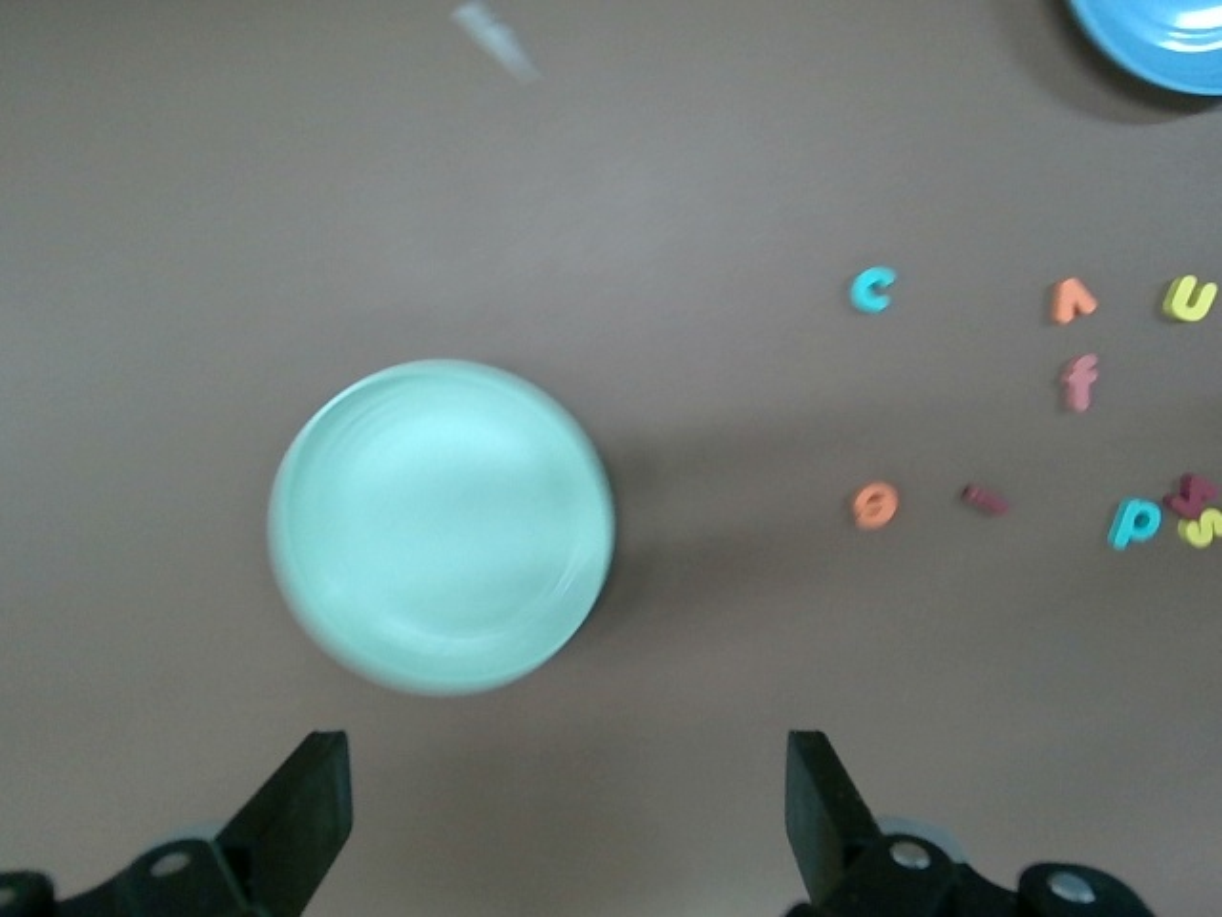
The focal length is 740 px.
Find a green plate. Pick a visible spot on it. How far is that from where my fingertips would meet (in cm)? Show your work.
Where the fingertips would meet: at (570, 746), depth ~ 16.4 cm
Green plate: at (443, 516), depth ~ 45.1 cm
Forward = object depth - fingertip depth = 45.1 - 16.4 = 28.7 cm
Right of the fingertips ~ -9.5 cm
Down from the fingertips ~ -3.2 cm
Straight-line distance = sqrt(forward**2 + right**2 + down**2) = sqrt(28.7**2 + (-9.5)**2 + (-3.2)**2) = 30.4 cm
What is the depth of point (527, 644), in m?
0.451
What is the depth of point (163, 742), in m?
0.478
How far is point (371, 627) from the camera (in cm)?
45.3
